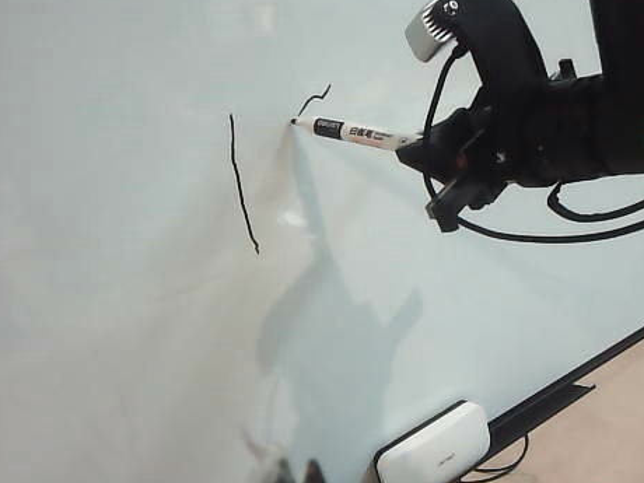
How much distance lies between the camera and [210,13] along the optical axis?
0.488 metres

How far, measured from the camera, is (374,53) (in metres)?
0.555

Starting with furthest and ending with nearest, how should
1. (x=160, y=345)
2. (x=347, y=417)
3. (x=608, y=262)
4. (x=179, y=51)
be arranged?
(x=608, y=262) → (x=347, y=417) → (x=160, y=345) → (x=179, y=51)

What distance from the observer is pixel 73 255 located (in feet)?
1.573

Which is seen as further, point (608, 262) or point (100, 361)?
point (608, 262)

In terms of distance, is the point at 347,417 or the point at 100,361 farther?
the point at 347,417

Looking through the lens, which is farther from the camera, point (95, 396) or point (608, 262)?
point (608, 262)

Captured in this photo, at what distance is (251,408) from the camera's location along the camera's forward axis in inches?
22.41

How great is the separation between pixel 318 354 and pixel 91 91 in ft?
0.967

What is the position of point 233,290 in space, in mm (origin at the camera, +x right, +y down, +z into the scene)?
(-75, 41, 540)

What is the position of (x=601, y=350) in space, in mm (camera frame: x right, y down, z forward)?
(345, 135, 773)

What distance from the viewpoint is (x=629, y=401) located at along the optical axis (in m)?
1.686

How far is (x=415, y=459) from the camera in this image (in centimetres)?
63.2

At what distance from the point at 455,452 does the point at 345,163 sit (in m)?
0.320

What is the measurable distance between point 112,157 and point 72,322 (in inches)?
5.00

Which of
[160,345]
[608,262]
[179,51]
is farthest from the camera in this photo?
[608,262]

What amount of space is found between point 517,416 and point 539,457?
998 millimetres

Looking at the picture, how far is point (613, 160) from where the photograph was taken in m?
0.324

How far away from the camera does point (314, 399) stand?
59.7 centimetres

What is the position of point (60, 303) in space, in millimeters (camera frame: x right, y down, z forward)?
(-191, 45, 482)

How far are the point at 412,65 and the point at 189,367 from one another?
0.330 meters

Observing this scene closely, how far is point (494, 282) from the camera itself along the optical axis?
0.671 metres

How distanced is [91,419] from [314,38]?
0.353 metres
